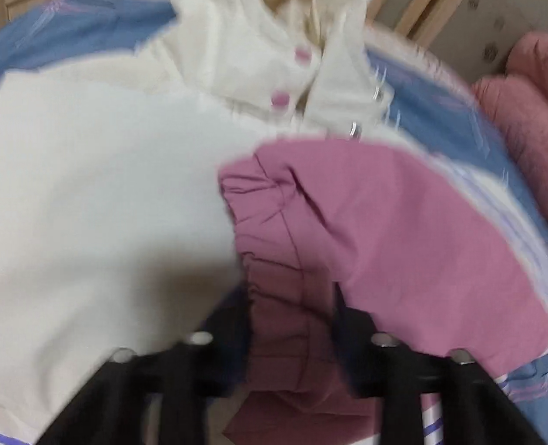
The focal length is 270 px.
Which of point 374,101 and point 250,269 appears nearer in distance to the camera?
point 250,269

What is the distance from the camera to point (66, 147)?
130 millimetres

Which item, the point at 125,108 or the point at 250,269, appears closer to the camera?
the point at 250,269

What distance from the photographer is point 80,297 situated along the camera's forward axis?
11.1 cm

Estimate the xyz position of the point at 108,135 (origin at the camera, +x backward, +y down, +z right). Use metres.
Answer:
(-0.145, -0.057, -0.110)

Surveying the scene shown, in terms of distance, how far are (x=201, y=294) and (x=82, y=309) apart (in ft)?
0.225

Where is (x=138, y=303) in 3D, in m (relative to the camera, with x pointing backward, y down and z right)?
(-0.121, 0.042, -0.071)

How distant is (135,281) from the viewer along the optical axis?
12.6 centimetres

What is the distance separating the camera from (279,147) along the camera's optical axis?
14.2 centimetres

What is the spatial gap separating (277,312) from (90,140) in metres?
0.156

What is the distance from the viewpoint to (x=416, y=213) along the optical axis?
0.131 metres

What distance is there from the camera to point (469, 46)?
59.6cm

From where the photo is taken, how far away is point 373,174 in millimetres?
138

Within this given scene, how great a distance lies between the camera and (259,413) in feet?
0.329

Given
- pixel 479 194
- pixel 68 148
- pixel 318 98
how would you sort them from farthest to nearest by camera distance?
1. pixel 479 194
2. pixel 318 98
3. pixel 68 148

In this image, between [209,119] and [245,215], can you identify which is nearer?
[245,215]

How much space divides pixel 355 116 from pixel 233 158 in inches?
4.46

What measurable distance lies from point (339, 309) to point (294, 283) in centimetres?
2.4

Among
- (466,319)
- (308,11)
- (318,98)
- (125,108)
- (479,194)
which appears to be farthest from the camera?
(479,194)

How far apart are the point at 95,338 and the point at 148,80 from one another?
0.580 ft

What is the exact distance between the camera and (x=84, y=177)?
132mm

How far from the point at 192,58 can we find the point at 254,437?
0.251 metres

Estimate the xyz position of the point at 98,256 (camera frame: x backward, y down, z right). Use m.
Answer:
(-0.123, 0.019, -0.097)
